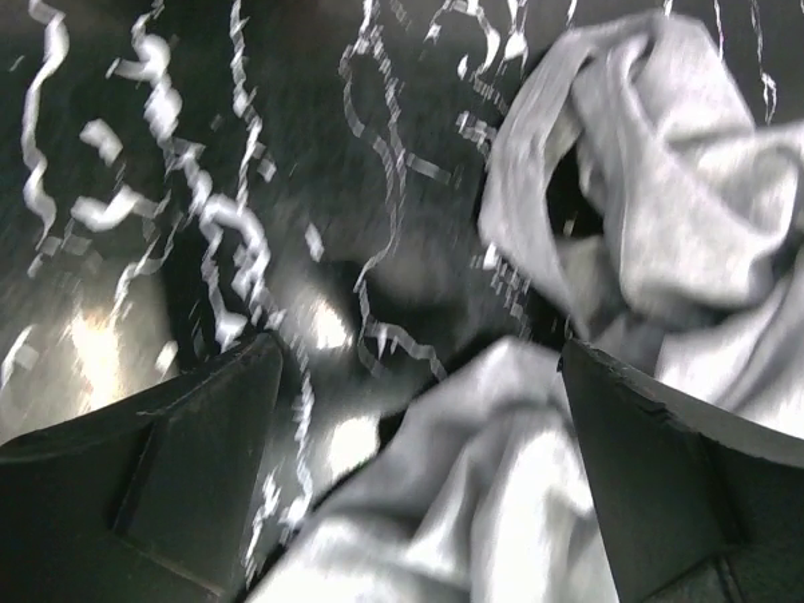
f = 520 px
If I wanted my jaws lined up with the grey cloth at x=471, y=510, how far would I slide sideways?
Approximately 1.6 centimeters right.

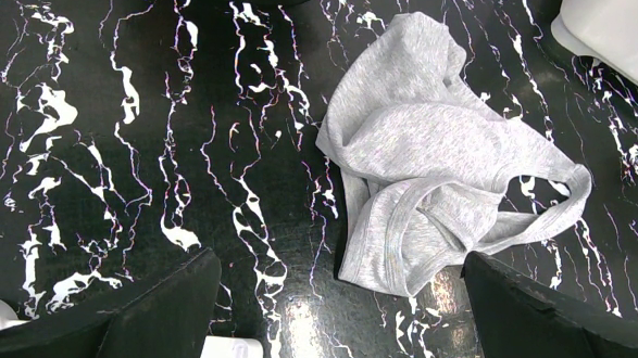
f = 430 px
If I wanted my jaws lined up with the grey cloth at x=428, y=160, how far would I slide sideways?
Approximately 6.7 centimeters right.

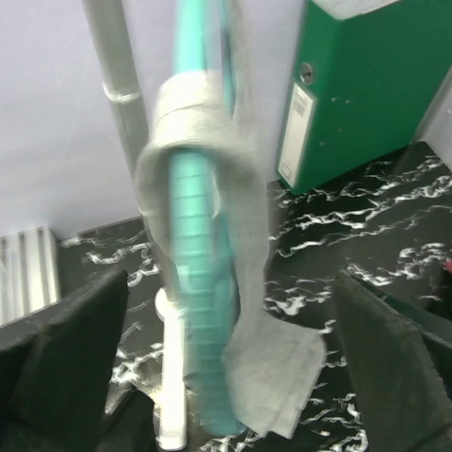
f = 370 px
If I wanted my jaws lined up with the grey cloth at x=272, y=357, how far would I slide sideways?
Approximately 6.0 centimeters right.

